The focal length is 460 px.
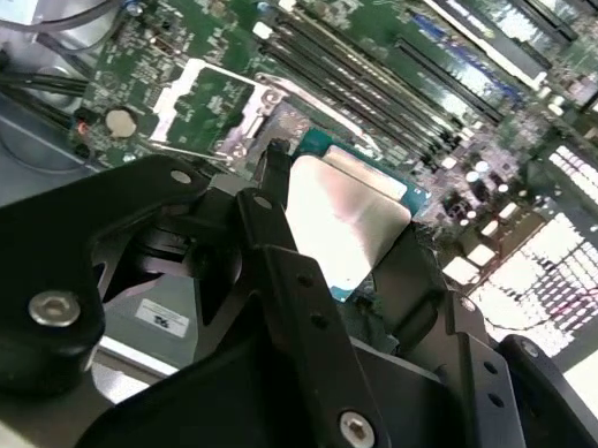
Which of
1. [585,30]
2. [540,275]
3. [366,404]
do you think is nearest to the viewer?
[366,404]

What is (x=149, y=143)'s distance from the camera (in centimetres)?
33.1

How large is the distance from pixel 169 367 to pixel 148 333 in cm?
2.8

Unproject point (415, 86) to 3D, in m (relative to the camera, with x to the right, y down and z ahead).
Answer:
(0.077, -0.090, 0.302)

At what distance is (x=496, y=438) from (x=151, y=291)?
0.24 metres

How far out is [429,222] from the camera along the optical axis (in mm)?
353

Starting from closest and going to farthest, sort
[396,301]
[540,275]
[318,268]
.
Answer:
[318,268], [396,301], [540,275]

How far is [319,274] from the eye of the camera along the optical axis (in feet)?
0.30

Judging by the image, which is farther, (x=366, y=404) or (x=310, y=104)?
(x=310, y=104)

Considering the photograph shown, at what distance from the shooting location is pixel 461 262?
1.105 ft

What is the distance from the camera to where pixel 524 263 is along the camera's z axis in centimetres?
39.2

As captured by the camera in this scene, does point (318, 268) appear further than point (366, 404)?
Yes

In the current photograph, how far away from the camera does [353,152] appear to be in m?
0.14

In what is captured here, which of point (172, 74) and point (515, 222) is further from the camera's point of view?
point (515, 222)

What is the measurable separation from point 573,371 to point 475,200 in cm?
14.8

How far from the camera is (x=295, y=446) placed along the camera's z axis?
63 mm

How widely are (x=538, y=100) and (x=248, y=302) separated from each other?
0.22 metres

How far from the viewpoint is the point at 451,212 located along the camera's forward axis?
34.7cm

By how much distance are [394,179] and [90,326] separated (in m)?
0.10

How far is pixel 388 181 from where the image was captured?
14.1cm

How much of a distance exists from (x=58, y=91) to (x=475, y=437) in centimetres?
34.6

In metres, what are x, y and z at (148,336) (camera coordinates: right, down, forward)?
(-0.082, 0.061, 0.247)

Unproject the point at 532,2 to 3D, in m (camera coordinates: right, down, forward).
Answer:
(0.141, -0.133, 0.275)
